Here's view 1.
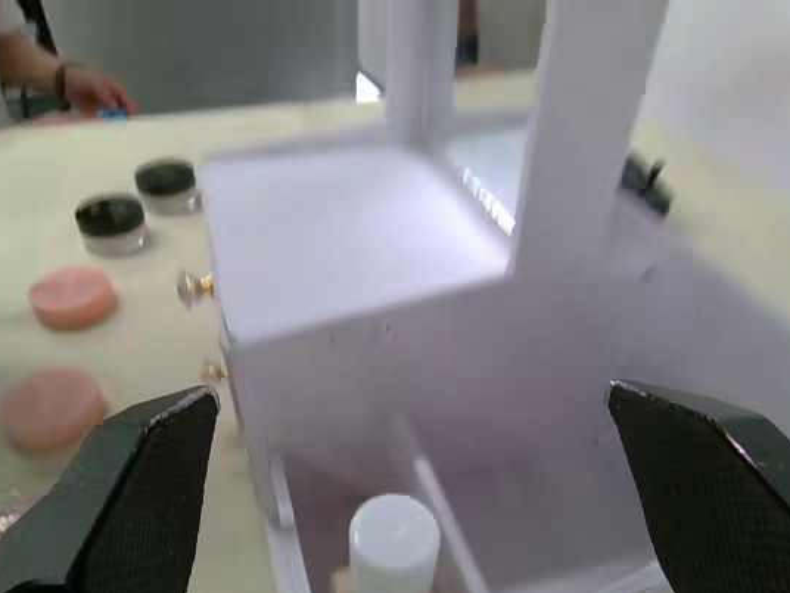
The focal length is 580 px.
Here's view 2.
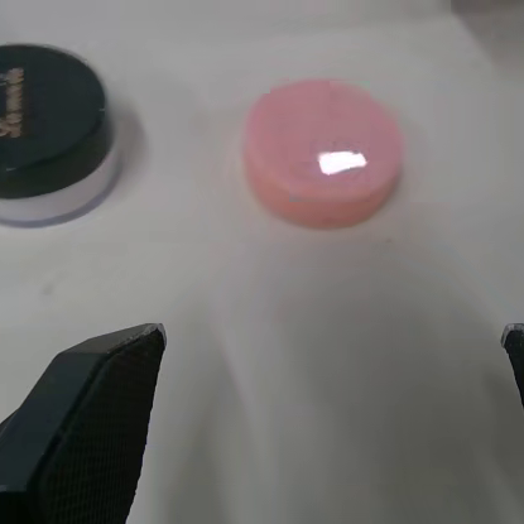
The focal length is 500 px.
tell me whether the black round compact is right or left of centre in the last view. left
